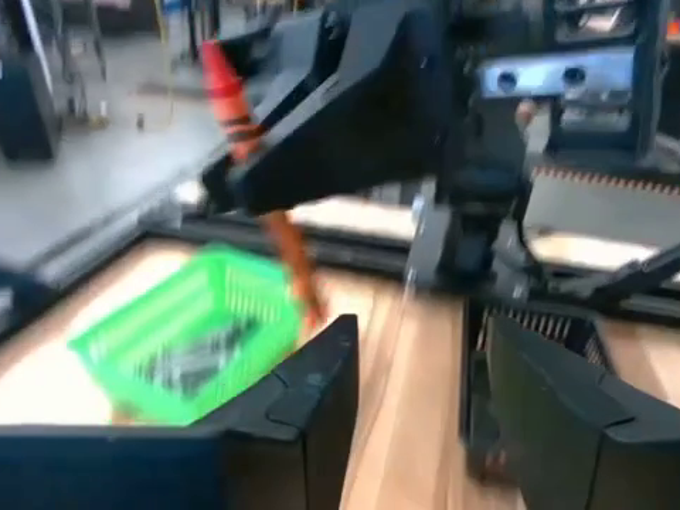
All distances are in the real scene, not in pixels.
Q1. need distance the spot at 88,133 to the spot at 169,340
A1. approximately 12.5 ft

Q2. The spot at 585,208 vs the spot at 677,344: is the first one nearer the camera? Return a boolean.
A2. false

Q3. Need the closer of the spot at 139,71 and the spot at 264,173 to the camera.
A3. the spot at 264,173

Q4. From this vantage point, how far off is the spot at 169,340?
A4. approximately 1.3 ft

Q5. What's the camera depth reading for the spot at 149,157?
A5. approximately 10.8 ft

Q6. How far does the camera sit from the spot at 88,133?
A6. approximately 12.0 ft

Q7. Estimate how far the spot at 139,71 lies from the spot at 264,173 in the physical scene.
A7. approximately 19.1 ft

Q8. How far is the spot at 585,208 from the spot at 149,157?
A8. approximately 9.6 ft

